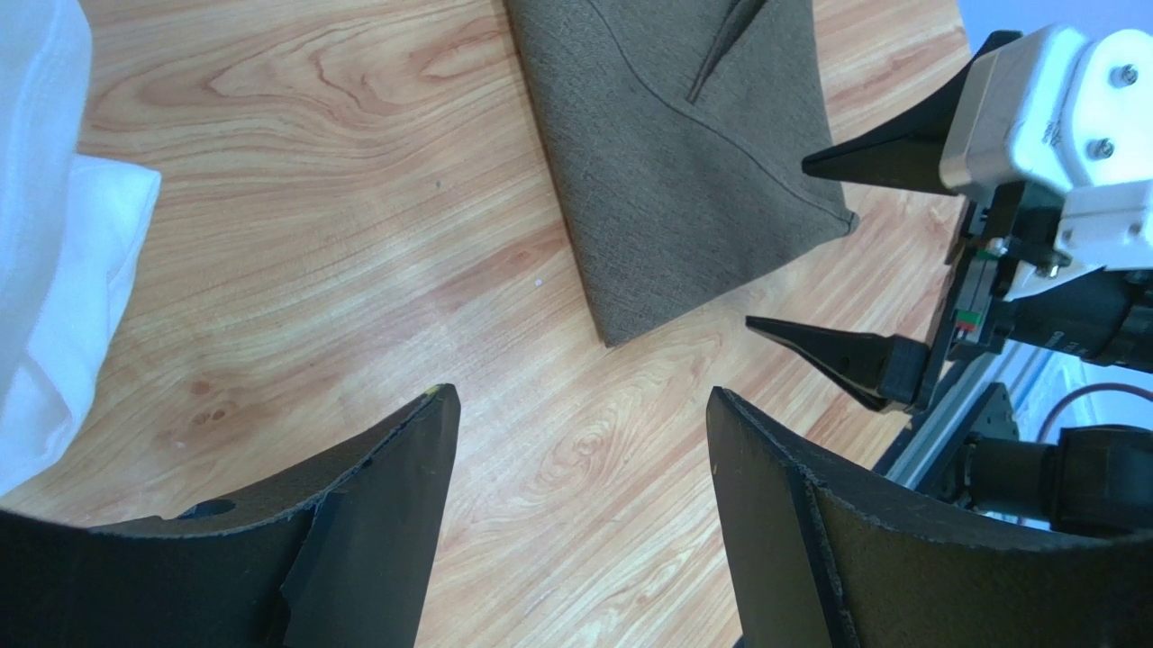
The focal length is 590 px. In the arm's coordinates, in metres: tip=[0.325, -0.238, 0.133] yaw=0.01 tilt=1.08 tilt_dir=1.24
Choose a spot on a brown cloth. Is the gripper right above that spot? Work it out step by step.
Brown cloth: pixel (674, 82)
Going straight down, the gripper lands at: (429, 397)
Gap right in the picture ≈ 0.134 m
Gap up in the picture ≈ 0.182 m
Picture right, in the arm's axes = (cos(yaw), sin(yaw)) = (cos(0.01), sin(0.01)) = (1.000, 0.010)
Picture up, in the arm's axes = (-sin(yaw), cos(yaw)) = (-0.010, 1.000)
Move = gap right × picture right + gap up × picture up = 0.134 × (1.000, 0.010) + 0.182 × (-0.010, 1.000) = (0.132, 0.183) m
New position = tip + move = (0.325, -0.238) + (0.132, 0.183) = (0.457, -0.055) m
Distance to move = √(0.132² + 0.183²) = 0.226 m
Lined up (within 0.02 m)? 0.226 ≥ 0.02, so no
